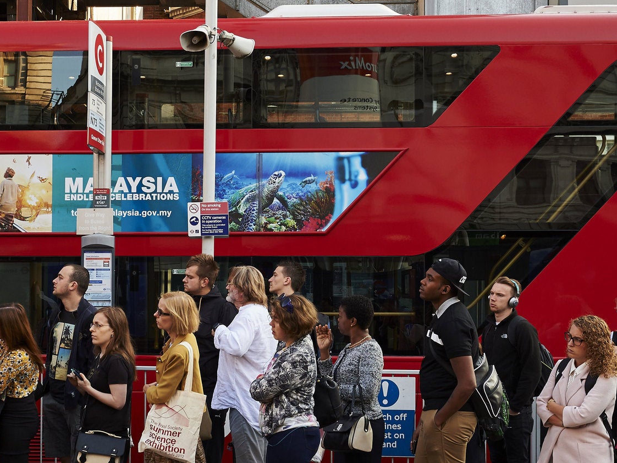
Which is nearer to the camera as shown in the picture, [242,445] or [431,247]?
[242,445]

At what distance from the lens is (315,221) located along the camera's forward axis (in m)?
9.12

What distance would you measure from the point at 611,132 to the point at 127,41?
467cm

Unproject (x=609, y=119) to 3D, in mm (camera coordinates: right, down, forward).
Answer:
(2761, -1024, 9371)

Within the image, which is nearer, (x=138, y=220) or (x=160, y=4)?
(x=138, y=220)

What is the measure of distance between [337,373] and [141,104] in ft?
13.4

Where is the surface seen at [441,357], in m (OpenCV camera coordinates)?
(0.80, 0.76, 5.96)

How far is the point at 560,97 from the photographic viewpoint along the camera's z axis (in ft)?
30.8

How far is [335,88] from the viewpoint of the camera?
30.8ft

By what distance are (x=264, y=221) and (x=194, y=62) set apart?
1826 millimetres

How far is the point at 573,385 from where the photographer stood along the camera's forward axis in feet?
19.7

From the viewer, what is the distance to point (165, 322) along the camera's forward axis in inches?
240

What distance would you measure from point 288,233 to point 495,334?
233 centimetres

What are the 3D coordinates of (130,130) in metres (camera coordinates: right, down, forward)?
(-1.71, -0.98, 9.30)

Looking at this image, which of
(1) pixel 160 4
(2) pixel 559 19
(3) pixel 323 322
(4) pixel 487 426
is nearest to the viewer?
(4) pixel 487 426

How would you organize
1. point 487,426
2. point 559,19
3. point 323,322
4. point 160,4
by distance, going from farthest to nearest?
point 160,4
point 559,19
point 323,322
point 487,426

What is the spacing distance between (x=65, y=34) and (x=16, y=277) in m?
2.42

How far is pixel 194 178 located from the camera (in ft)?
30.6

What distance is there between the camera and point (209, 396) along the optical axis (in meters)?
8.02

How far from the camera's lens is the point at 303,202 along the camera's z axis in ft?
29.9

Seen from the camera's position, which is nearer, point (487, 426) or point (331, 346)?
point (487, 426)

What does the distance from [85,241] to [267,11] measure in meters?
8.94

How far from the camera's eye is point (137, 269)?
9.19 m
